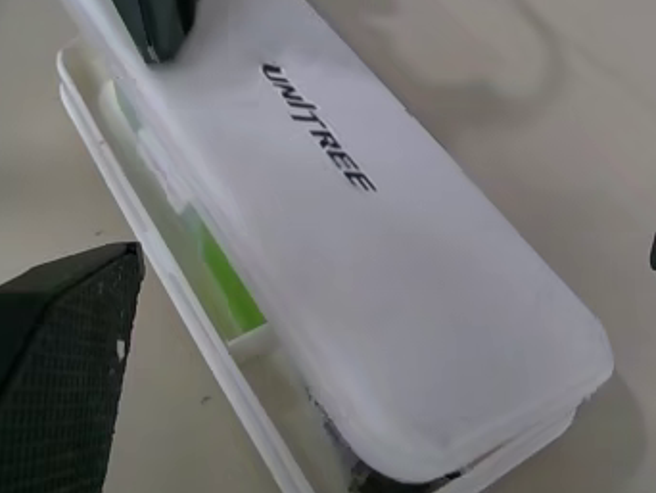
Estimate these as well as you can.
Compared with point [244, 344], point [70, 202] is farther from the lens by 3 cm.
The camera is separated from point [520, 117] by 27 cm.
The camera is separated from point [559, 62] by 30 cm.
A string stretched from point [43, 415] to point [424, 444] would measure 11 cm.
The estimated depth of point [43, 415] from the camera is 7 cm.
